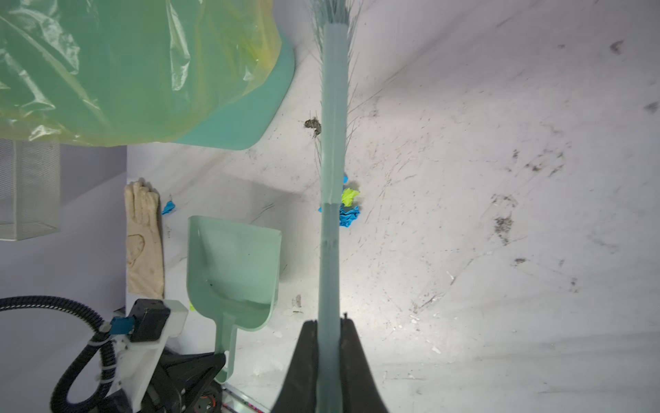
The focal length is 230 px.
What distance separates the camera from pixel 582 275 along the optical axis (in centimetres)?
21.5

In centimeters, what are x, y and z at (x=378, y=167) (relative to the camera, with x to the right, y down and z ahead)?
(6.7, -3.8, 29.5)

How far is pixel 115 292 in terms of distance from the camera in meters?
0.625

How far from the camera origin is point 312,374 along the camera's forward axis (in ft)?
0.224

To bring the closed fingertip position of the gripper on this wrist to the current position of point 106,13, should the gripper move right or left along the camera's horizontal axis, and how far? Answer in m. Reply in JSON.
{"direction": "left", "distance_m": 0.142}

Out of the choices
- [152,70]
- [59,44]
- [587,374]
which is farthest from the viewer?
[587,374]

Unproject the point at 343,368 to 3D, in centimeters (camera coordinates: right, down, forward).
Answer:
(0.5, 4.8, 7.0)

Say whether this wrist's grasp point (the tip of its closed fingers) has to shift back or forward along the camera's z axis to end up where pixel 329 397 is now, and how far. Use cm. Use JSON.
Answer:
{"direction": "back", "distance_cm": 2.2}

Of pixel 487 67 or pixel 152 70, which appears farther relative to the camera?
pixel 487 67

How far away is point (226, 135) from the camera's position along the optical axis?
31.7 cm

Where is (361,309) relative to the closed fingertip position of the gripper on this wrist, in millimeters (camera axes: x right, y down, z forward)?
(48, 86, 216)

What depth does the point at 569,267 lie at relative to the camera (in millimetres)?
219

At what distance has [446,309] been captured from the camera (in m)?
0.265

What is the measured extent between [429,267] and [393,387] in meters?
0.154

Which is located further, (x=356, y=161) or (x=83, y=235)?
(x=83, y=235)

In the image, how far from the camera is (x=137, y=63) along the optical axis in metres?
0.177

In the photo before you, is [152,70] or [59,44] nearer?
[59,44]

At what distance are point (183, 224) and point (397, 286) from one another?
0.426m

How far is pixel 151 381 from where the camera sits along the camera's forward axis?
25.0cm

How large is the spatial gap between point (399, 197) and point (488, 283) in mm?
125

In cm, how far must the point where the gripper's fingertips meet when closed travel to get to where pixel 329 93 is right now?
8.9

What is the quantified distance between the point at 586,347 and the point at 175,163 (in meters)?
0.644

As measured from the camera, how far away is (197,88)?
21.8 centimetres

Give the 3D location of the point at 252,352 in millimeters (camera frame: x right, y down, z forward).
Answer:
(-126, 244, 398)

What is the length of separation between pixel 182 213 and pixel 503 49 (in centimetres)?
55.5

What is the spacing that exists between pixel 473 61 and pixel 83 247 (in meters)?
0.843

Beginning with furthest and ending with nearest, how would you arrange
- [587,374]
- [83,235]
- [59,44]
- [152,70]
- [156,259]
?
[83,235] → [156,259] → [587,374] → [152,70] → [59,44]
